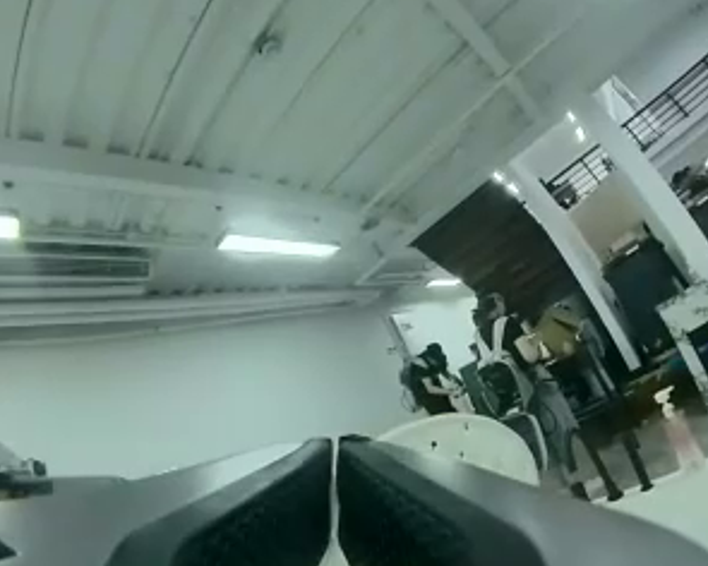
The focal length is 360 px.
Range to point [145, 205]? In centimeters, please. Answer in JSON. Answer: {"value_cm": 217}
For my depth test, please say which of point [306, 399] and point [325, 157] is the farther object. Answer in JSON. Answer: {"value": "point [306, 399]"}
What distance separates point [632, 495] from the camera? In centimeters, please. Answer in JSON. Answer: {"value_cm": 85}
Depth reading at point [135, 466]? In centimeters, please. Answer in JSON. Answer: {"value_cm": 239}
